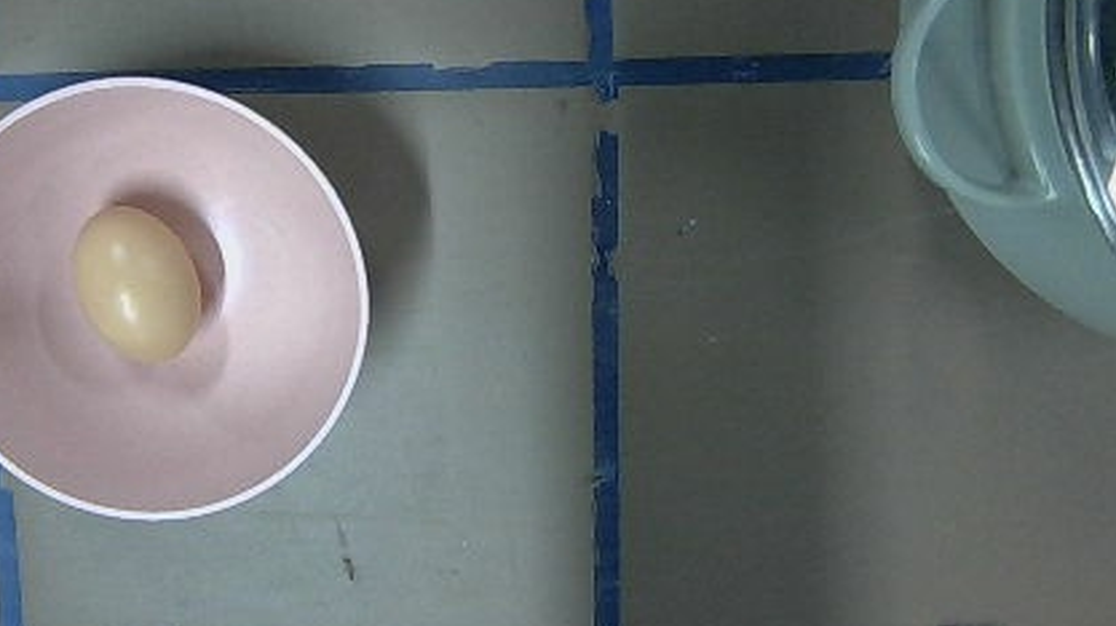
check: width of the egg at pixel column 135, row 276 < 3.3 in?
yes

How far is the egg at pixel column 135, row 276 from me, looking through this camera?
17.5 in

